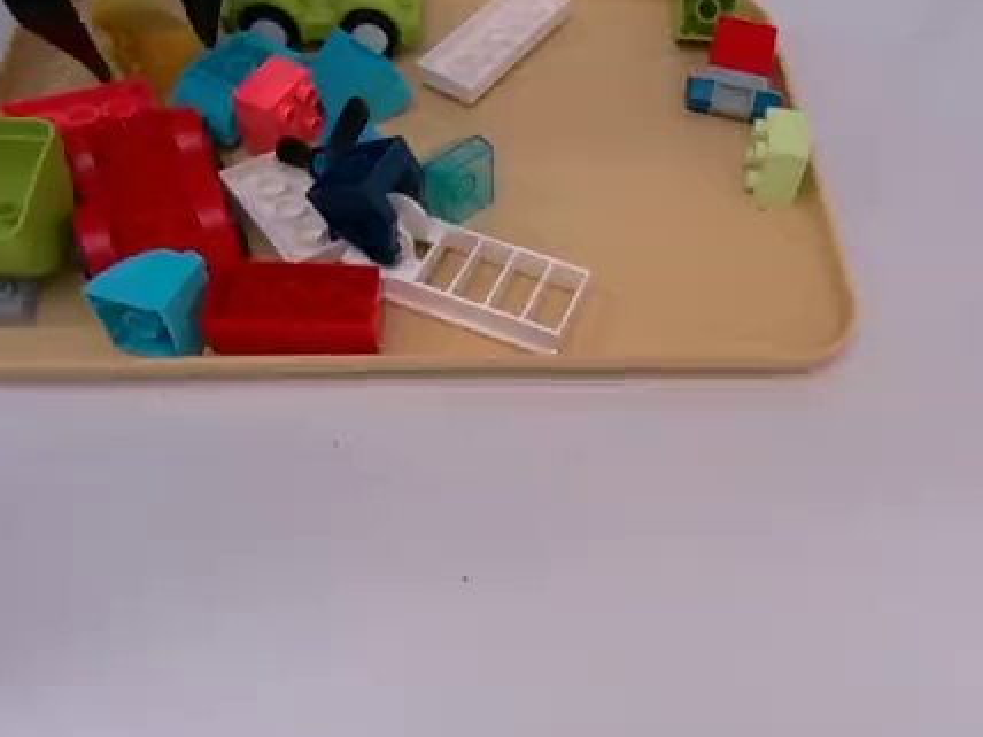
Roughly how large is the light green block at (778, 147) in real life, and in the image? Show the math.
Real size ≈ 4.4 cm
Edges: (774, 204), (782, 108)
Apparent size = √((782 − 774)² + (204 − 108)²) = 96 px
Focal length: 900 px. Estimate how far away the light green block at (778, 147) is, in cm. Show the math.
Depth = focal length × real size ÷ apparent size = 900 × 4.4 ÷ 96 = 41.3 cm
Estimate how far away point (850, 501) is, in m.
0.358
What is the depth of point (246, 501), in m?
0.327
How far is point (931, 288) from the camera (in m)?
0.426
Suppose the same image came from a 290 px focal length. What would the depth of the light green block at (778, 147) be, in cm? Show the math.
Depth = focal length × real size ÷ apparent size = 290 × 4.4 ÷ 96 = 13.3 cm
